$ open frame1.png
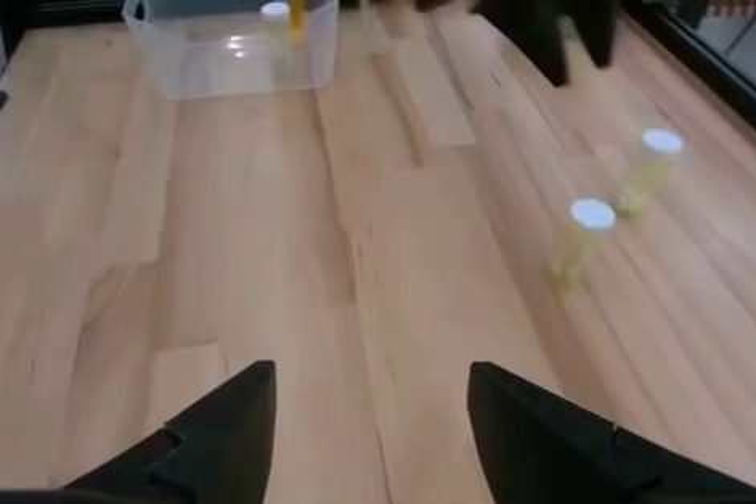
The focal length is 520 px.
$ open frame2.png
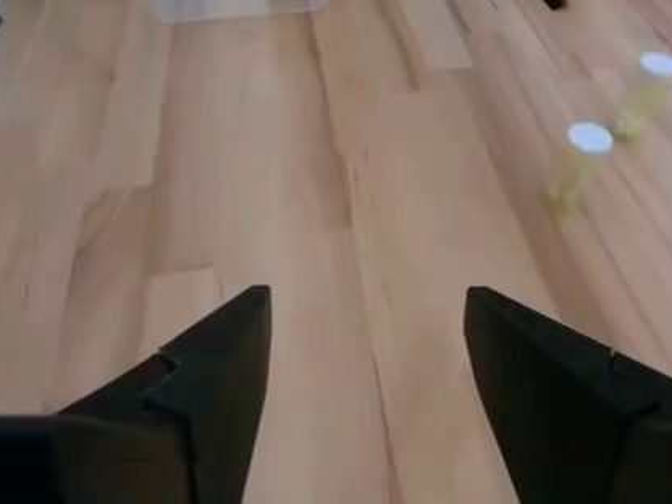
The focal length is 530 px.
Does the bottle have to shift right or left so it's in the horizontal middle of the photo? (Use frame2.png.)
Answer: Left.
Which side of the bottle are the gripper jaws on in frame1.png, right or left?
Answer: Left.
